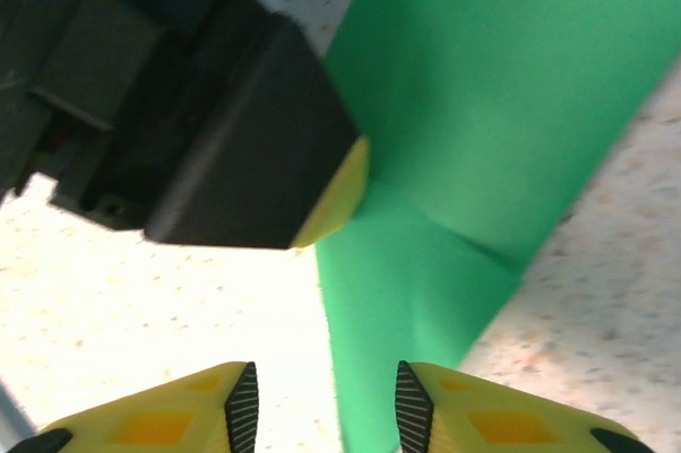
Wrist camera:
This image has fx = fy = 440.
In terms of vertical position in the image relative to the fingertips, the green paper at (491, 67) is further up.
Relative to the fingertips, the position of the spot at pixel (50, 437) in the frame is lower.
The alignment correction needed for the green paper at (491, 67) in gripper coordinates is 5 cm to the right and 5 cm up.
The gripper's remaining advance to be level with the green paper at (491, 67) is 7 cm.
